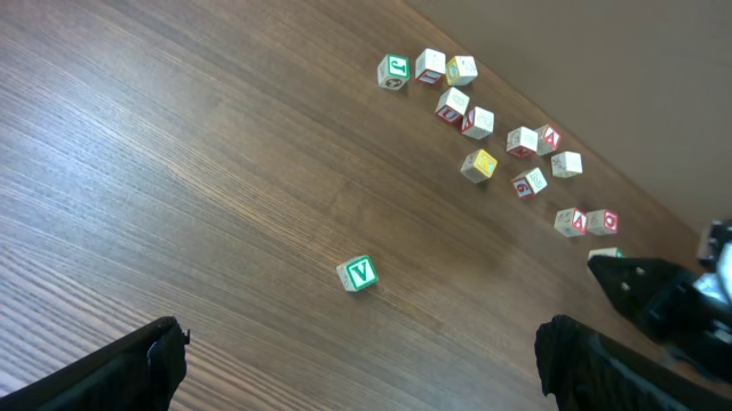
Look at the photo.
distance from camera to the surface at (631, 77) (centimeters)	48
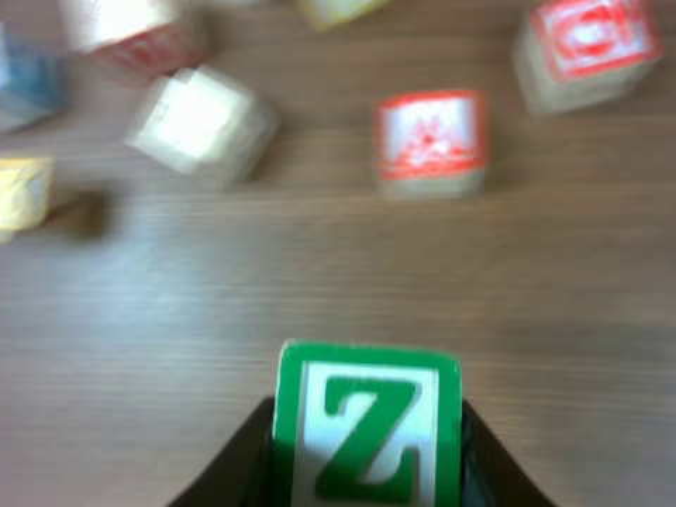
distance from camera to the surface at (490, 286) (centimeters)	18
